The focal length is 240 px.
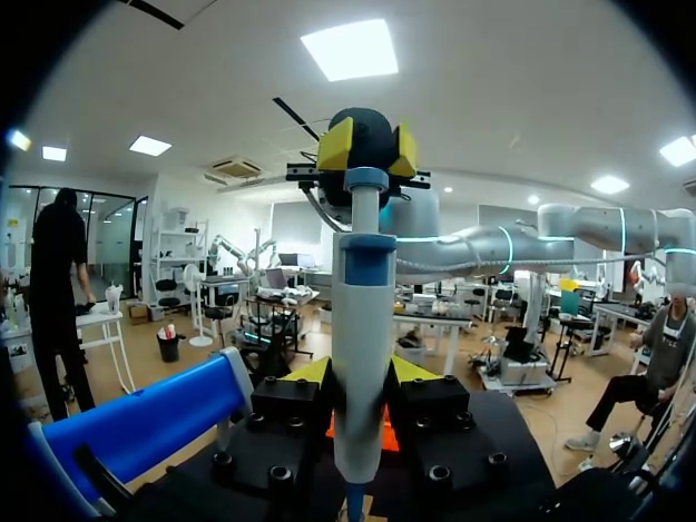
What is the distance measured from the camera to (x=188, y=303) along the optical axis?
373.8cm

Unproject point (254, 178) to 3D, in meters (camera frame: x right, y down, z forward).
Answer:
(-1.924, -1.697, 4.382)

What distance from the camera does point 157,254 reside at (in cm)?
313.2

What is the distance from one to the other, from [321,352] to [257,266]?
1.393 m

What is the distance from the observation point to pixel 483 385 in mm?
1672

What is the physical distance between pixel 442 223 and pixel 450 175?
1.734 meters

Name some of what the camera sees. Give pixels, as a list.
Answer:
- pipette (364, 314)

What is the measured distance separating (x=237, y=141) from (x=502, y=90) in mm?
3106

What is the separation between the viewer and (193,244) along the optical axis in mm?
4123

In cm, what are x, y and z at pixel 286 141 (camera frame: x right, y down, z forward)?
(-82.0, -158.0, 277.8)

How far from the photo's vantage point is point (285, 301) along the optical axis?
6.147 ft

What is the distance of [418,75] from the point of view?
1.390 metres

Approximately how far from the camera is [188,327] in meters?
2.851

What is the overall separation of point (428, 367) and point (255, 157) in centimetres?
377.1

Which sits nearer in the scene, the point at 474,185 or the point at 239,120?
the point at 239,120

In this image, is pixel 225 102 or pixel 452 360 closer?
pixel 452 360

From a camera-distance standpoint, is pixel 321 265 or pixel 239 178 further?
pixel 321 265

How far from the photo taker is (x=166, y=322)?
287.2cm
